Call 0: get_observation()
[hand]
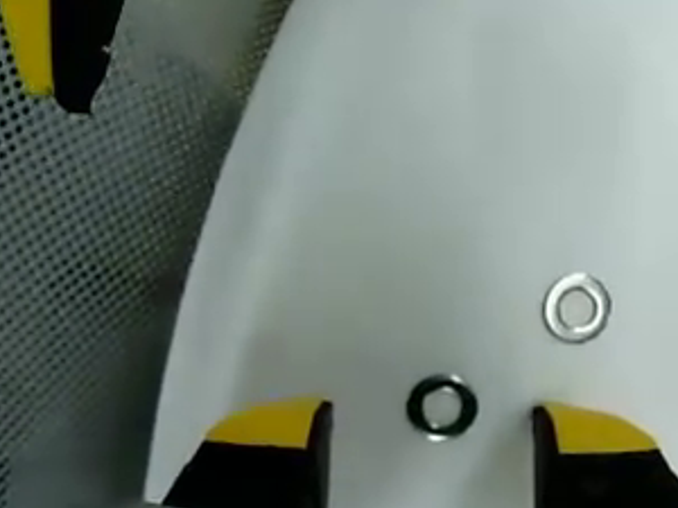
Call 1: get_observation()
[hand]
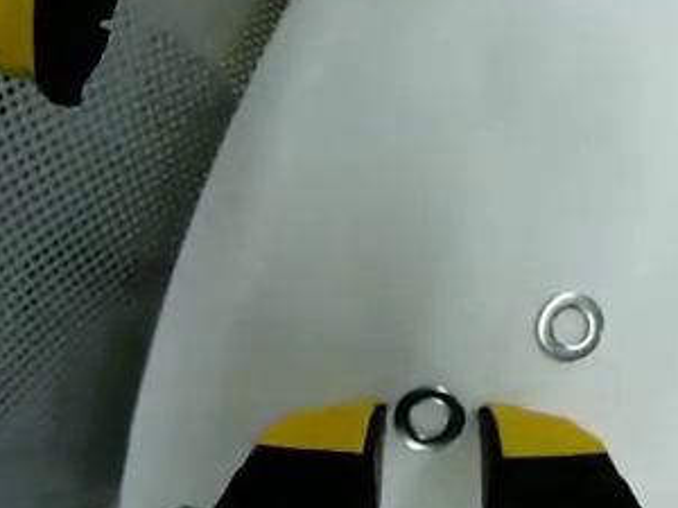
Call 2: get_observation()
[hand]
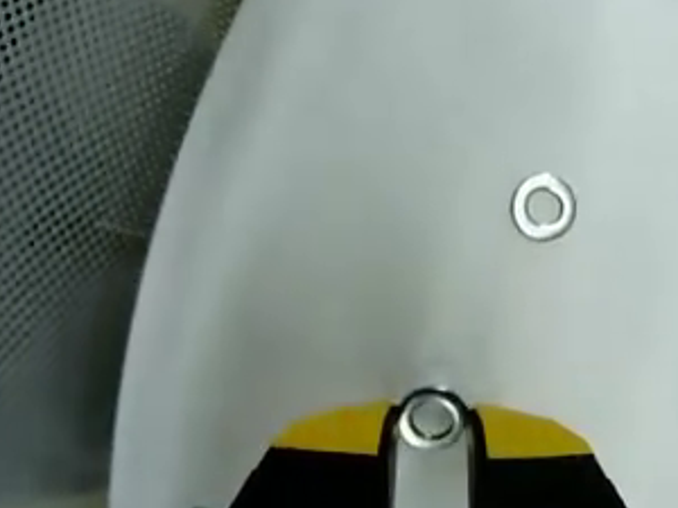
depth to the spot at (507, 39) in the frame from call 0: 13.2 cm
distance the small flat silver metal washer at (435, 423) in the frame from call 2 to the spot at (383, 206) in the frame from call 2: 6.5 cm
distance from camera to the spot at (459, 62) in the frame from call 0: 13.5 cm
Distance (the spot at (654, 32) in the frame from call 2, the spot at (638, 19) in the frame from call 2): 0.7 cm
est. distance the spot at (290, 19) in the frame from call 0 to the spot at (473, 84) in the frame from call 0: 6.8 cm
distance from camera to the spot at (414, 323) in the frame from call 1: 13.0 cm
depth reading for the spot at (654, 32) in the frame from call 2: 12.5 cm
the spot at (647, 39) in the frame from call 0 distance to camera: 12.1 cm
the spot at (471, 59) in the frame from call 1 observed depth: 13.1 cm
